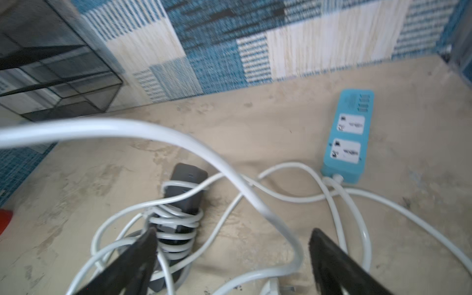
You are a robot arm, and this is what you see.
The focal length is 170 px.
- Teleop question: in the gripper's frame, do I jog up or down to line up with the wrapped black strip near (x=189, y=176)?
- Down
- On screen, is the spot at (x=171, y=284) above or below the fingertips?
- Below
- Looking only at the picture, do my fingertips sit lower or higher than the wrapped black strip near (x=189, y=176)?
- Lower
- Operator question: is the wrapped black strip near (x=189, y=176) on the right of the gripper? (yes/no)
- No
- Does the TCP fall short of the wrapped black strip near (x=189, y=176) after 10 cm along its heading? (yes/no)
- Yes
